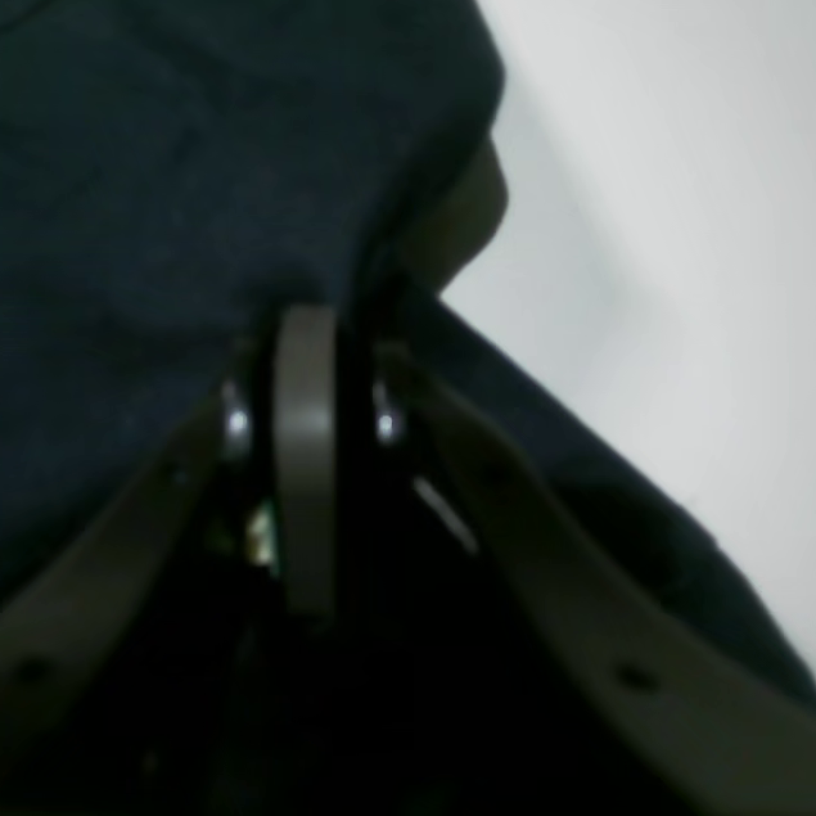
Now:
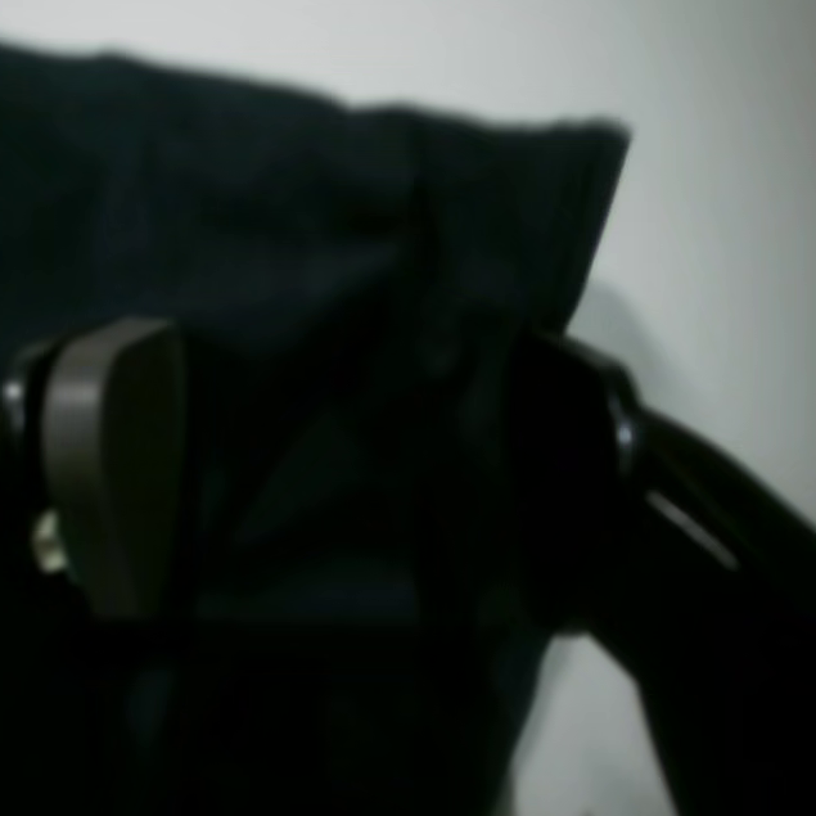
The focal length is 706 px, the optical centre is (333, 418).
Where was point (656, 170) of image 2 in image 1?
out of view
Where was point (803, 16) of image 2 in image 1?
out of view
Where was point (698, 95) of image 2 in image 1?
out of view
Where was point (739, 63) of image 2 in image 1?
out of view
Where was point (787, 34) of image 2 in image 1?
out of view
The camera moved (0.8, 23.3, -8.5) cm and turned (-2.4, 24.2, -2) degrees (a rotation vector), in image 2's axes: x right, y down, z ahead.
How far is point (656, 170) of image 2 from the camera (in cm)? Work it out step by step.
Same point in image 1: out of view, so can't triangulate
Estimated depth ≈ 27.1 cm
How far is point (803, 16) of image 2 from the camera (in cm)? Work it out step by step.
Same point in image 1: out of view, so can't triangulate
Estimated depth ≈ 32.3 cm
